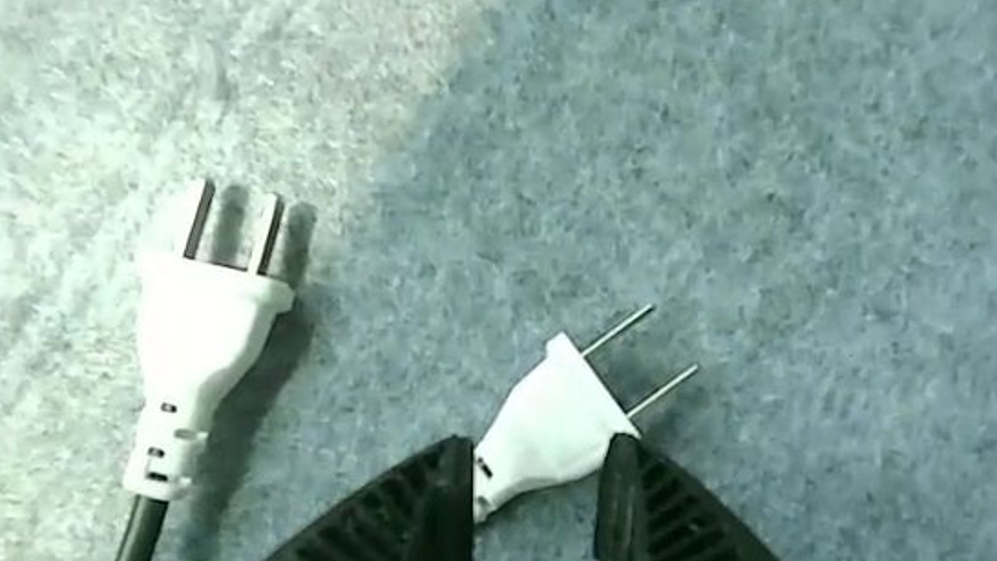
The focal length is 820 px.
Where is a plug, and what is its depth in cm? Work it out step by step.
Position in the image: (205, 315)
Opposite edges: (138, 336), (262, 346)
Apparent size = √((262 - 138)² + (346 - 336)²) = 124 px
Real size ≈ 2.2 cm
Depth = focal length · real size / apparent size = 820 · 2.2 / 124 = 14.5 cm
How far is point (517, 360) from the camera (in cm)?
15.9
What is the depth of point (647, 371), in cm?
15.9
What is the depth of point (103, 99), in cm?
16.2
